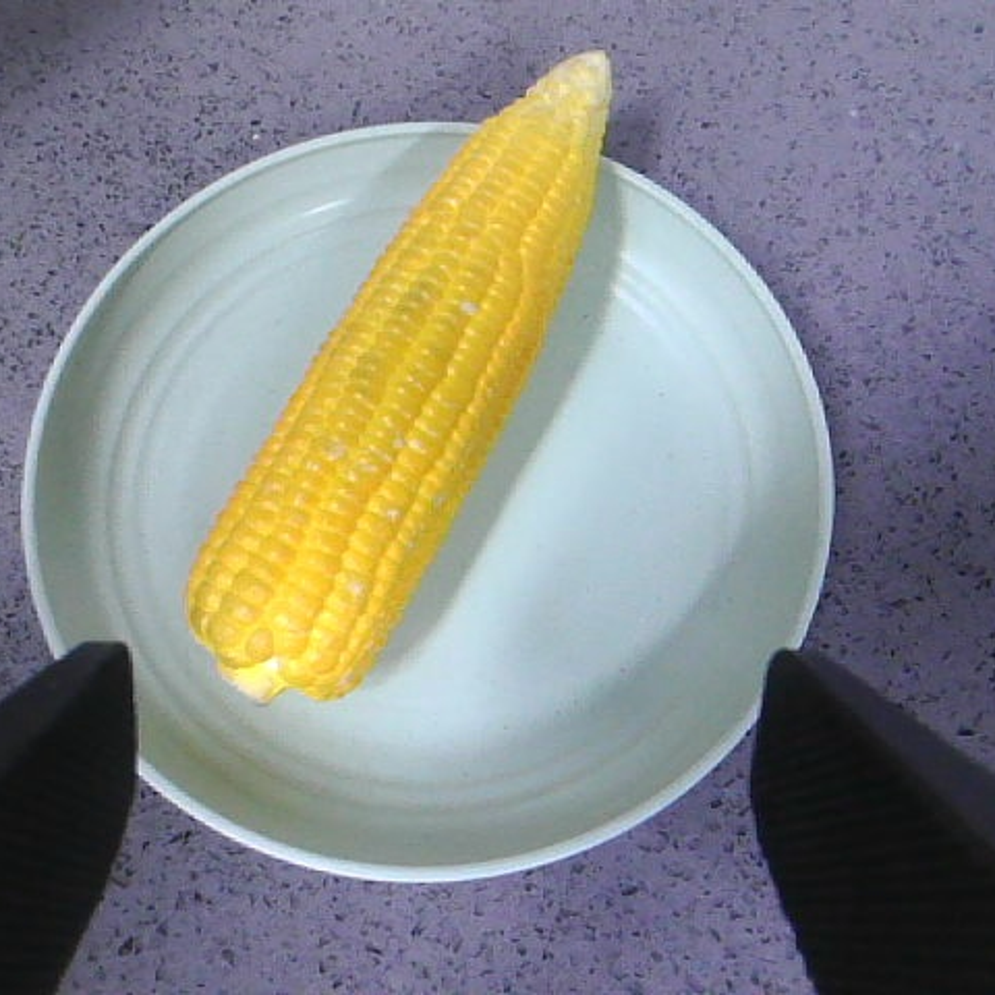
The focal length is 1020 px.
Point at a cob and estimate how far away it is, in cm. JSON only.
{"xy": [318, 550], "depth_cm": 21.6}
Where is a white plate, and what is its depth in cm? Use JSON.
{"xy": [566, 674], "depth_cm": 25.2}
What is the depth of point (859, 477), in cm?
27.5
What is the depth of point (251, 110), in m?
0.325
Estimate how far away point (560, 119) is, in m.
0.256
